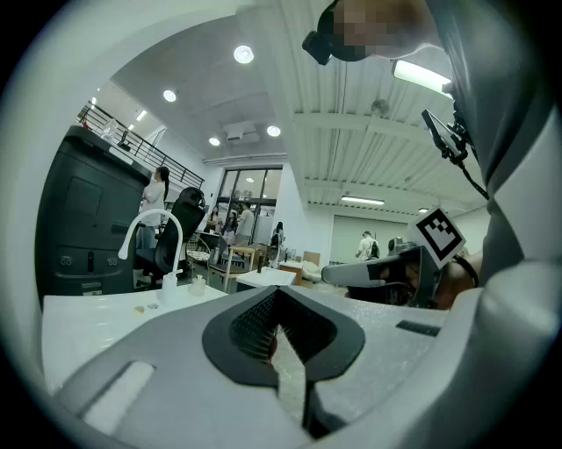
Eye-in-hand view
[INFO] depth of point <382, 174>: 248.1cm
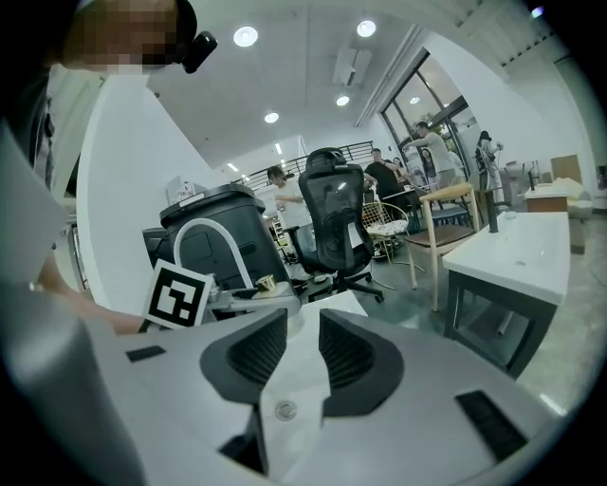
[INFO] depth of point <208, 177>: 247.8cm
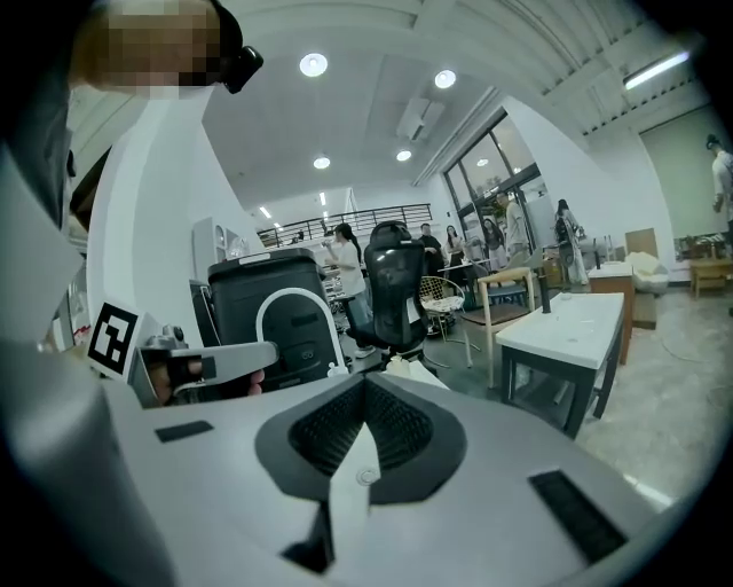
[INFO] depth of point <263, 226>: 537.0cm
